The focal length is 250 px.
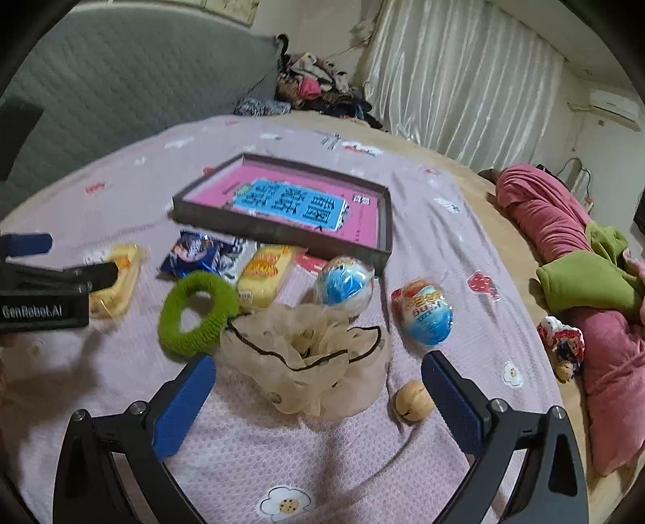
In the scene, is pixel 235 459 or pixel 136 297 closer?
pixel 235 459

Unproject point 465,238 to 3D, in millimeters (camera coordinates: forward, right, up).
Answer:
(426, 287, 85)

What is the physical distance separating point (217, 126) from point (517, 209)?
42.18 inches

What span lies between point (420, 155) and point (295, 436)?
4.109 ft

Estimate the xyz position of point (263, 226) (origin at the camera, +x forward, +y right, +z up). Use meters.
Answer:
(0.289, -0.069, 0.067)

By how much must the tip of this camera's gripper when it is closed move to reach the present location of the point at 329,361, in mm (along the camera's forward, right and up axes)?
(5, 4, -8)

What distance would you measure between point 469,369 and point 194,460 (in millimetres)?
246

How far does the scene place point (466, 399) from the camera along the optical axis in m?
0.069

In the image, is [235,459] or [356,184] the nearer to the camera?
[235,459]

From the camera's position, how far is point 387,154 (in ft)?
2.510

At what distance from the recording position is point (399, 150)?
98.2 cm

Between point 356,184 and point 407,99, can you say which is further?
point 407,99

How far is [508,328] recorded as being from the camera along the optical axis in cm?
26.1

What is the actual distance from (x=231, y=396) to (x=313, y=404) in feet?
0.201

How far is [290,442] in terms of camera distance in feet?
0.442

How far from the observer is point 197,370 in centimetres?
9.3

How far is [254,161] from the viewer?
0.454 metres

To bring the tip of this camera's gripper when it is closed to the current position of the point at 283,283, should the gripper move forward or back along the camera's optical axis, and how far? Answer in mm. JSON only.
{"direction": "forward", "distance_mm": 103}

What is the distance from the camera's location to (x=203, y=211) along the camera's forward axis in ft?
0.950

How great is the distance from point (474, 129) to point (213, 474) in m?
3.022

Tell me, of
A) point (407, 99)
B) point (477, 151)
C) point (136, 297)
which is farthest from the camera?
point (477, 151)

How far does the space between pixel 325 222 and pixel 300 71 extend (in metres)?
1.847

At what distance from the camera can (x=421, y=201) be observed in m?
0.498

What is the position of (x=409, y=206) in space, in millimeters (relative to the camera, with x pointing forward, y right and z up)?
(462, 180, 153)

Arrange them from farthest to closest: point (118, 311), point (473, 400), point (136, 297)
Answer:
point (136, 297) > point (118, 311) > point (473, 400)

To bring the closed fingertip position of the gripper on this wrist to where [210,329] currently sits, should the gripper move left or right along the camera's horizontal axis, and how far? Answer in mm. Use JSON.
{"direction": "left", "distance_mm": 75}

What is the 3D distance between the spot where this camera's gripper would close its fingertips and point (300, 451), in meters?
0.074
